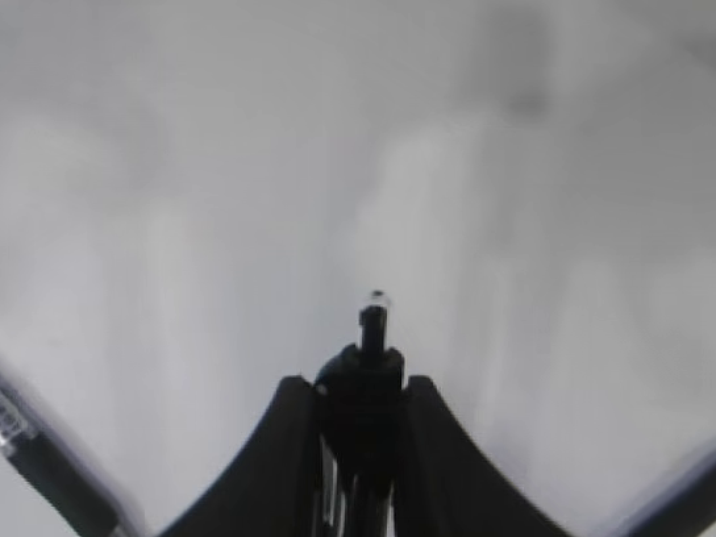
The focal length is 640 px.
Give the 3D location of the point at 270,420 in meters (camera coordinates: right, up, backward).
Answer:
(-0.013, -0.023, -0.099)

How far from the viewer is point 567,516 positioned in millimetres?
209

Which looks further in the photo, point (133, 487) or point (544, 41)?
point (133, 487)

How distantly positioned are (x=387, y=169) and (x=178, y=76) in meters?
0.062

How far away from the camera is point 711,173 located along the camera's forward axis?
181 mm

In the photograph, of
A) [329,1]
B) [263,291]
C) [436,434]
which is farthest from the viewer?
[263,291]

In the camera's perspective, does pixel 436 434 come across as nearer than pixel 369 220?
Yes

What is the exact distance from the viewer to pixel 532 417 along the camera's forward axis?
20.1cm

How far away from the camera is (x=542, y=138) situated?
0.588ft

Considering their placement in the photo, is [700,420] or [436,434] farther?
[700,420]

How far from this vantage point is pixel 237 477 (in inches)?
3.30

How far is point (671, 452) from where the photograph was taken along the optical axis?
20.3cm

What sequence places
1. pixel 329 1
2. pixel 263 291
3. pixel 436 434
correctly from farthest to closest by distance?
pixel 263 291
pixel 329 1
pixel 436 434

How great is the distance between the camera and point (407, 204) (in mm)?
185

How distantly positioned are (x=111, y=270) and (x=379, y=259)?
0.259 ft

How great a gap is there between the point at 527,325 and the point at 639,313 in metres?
0.033

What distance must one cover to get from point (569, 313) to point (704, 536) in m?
0.090

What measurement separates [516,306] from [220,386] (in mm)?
93

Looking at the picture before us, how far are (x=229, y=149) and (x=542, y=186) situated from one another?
0.292 feet

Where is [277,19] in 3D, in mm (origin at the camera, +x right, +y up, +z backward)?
(-22, 67, -172)

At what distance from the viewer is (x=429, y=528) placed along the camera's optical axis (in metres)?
0.074

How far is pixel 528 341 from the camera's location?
195mm

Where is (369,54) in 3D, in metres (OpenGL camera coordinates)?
(0.003, 0.058, -0.174)
